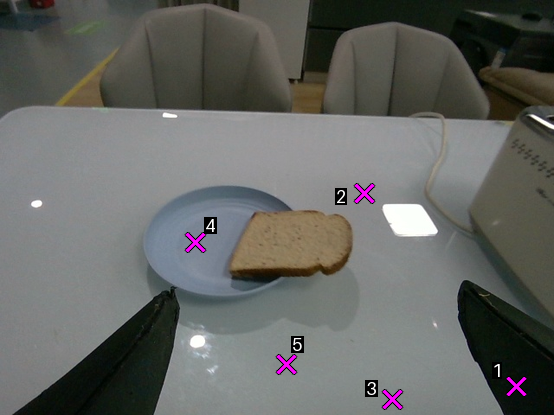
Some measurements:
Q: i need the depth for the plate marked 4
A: 443 mm
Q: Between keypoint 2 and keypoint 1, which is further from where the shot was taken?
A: Keypoint 2
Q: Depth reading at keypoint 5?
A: 336 mm
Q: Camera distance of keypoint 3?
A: 318 mm
